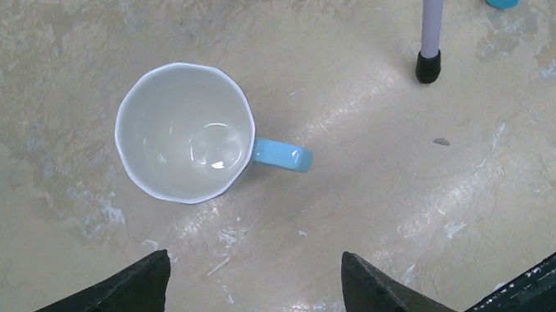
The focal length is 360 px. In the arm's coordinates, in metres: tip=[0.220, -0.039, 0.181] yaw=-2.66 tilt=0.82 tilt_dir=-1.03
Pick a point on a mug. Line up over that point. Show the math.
Mug: at (189, 144)
Where the gripper would land: (273, 223)
Gap right in the image ≈ -0.073 m
Gap up in the image ≈ 0.069 m
Image right, in the arm's axes = (cos(yaw), sin(yaw)) = (cos(-2.66), sin(-2.66)) = (-0.886, -0.463)
Image up, in the arm's axes = (-sin(yaw), cos(yaw)) = (0.463, -0.886)
Move = gap right × image right + gap up × image up = -0.073 × (-0.886, -0.463) + 0.069 × (0.463, -0.886) = (0.097, -0.027) m
New position = tip + move = (0.220, -0.039) + (0.097, -0.027) = (0.317, -0.066) m
Length of the move = √(0.097² + (-0.027)²) = 0.101 m
Lined up to begin with (within 0.02 m)? 0.101 ≥ 0.02, so no
